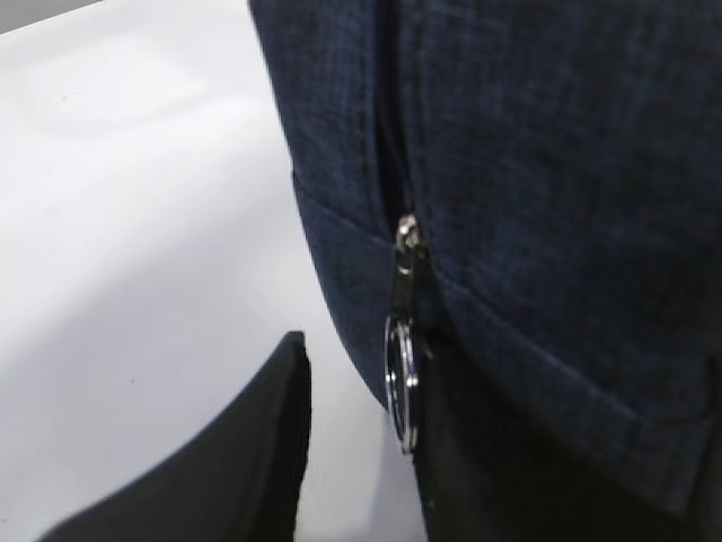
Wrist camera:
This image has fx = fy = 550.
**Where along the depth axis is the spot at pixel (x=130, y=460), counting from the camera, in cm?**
18.3 centimetres

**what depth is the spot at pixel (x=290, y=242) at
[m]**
0.255 metres

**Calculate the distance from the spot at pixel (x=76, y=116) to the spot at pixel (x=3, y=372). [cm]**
22.5 centimetres

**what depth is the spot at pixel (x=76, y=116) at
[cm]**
38.6 centimetres

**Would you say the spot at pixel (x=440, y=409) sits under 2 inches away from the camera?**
nope

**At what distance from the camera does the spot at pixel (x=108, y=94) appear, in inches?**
16.1 inches

